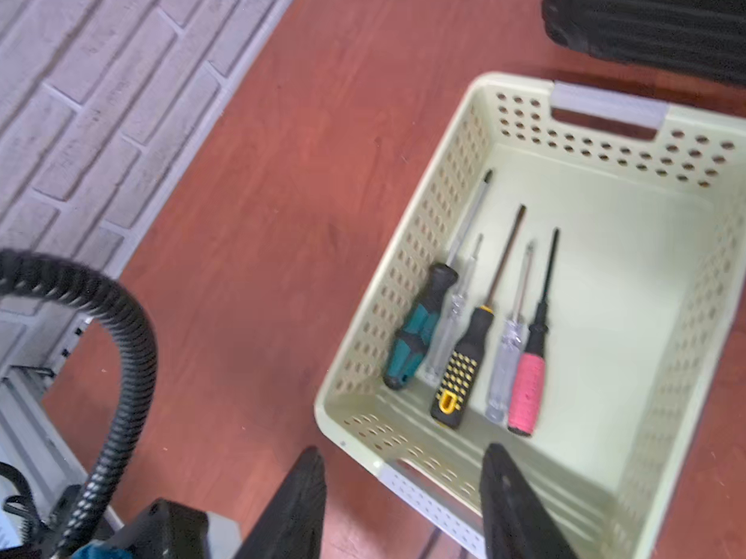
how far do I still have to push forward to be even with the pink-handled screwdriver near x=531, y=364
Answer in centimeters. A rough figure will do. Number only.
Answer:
18
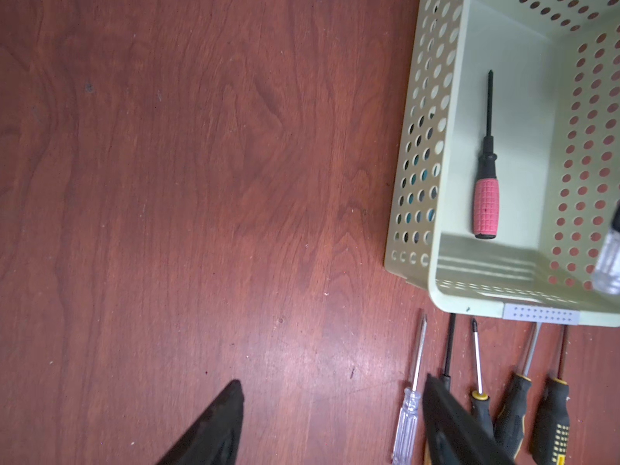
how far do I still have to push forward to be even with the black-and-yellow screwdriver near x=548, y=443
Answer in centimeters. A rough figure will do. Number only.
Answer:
10
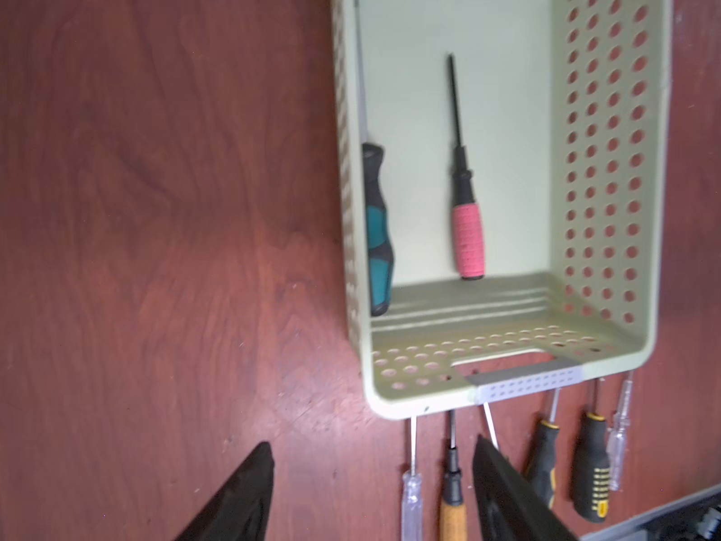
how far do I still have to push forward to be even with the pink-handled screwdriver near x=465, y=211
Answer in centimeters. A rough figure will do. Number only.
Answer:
16
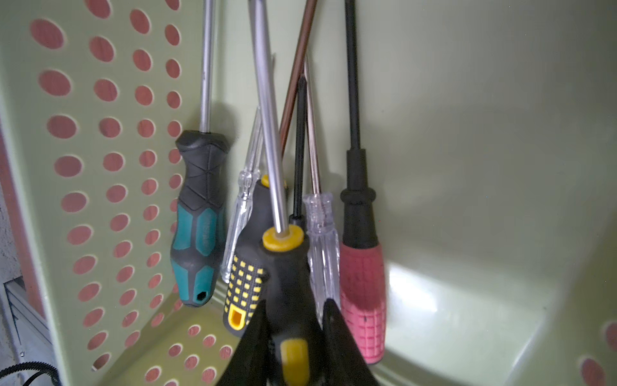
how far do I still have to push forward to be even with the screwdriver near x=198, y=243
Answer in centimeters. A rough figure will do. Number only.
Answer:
4
